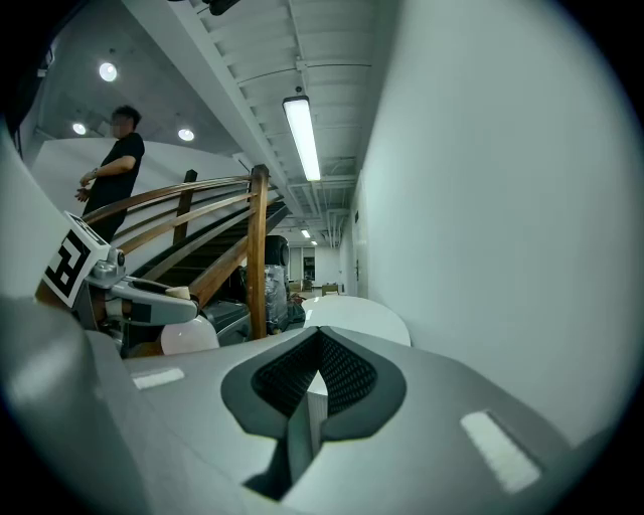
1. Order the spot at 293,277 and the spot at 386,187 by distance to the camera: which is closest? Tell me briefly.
the spot at 386,187
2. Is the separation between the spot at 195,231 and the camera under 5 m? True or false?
True
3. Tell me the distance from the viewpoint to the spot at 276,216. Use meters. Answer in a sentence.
It's roughly 2.38 m from the lens.
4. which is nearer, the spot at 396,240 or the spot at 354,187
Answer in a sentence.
The spot at 396,240 sits closer.
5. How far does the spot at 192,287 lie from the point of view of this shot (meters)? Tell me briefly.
Looks like 0.85 m.
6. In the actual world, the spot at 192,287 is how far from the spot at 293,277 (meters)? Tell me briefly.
3.47 m or so.
